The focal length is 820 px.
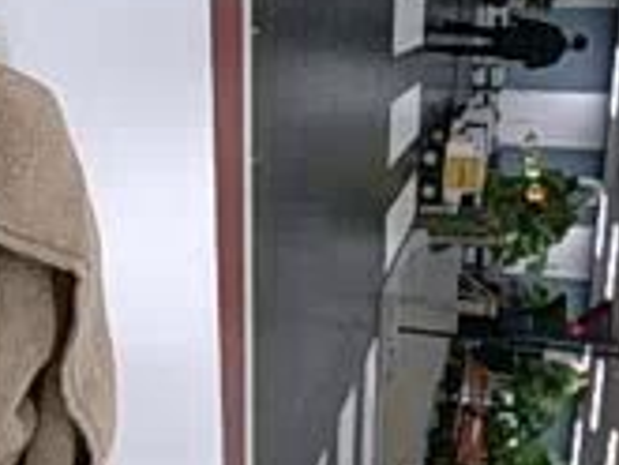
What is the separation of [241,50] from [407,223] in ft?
17.32

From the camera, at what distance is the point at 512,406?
10.94 metres

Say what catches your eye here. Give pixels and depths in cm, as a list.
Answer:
- towel (9, 144): 27.5 cm

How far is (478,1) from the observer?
10.52m

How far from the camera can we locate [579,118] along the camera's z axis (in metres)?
11.49

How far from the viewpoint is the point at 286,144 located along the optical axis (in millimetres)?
3817

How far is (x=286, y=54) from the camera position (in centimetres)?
369.9

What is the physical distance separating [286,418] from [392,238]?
127.58 inches

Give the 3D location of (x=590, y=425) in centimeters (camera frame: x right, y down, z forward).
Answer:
(366.8, 253.0, 1090.9)

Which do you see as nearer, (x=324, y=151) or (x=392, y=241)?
(x=324, y=151)

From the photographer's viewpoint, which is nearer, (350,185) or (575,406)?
(350,185)

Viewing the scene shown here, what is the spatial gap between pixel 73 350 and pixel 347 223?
199.09 inches

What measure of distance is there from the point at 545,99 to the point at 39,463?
39.010 ft

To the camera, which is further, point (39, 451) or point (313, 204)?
point (313, 204)

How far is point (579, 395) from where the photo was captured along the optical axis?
11.15 metres

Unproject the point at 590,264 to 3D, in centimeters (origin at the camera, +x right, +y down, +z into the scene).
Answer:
(372.4, 41.8, 1104.4)

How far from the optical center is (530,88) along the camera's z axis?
38.600 feet

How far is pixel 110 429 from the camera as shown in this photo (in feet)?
1.09
